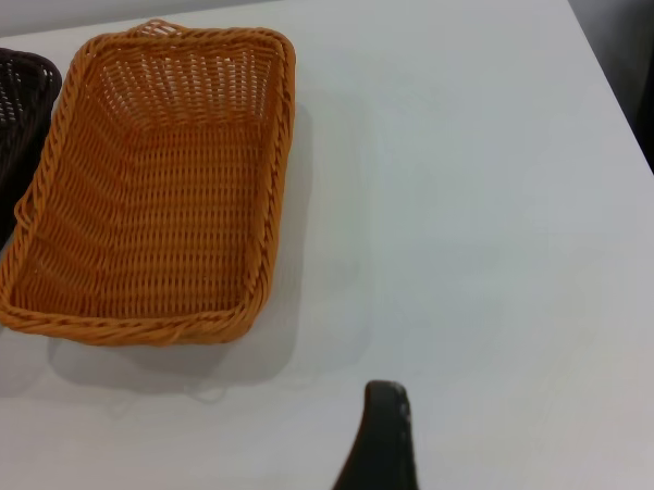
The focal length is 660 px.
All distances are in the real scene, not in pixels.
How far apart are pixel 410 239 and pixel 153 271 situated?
0.707 ft

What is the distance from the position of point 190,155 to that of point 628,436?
1.400ft

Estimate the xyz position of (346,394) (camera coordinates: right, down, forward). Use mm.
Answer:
(14, 110, 484)

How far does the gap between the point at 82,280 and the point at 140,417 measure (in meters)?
0.124

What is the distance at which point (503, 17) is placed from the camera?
693 millimetres

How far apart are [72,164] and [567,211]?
41.0cm

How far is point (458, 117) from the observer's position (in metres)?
0.623

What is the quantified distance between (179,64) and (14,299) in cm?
26.3

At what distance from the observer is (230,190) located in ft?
1.947

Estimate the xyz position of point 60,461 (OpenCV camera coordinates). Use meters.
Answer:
(-0.190, 0.155, 0.473)

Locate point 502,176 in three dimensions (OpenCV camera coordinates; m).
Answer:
(0.153, -0.060, 0.582)

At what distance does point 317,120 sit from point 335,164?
0.193 ft

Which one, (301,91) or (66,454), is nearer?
(66,454)

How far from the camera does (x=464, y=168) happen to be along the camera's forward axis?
58.9 centimetres

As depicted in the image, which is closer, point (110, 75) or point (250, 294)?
point (250, 294)

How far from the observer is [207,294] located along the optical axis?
535 mm

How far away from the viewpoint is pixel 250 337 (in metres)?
0.515

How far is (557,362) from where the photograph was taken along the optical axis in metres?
0.486

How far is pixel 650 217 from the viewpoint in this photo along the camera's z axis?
1.798 feet

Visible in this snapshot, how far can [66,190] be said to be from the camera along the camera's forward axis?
20.97 inches
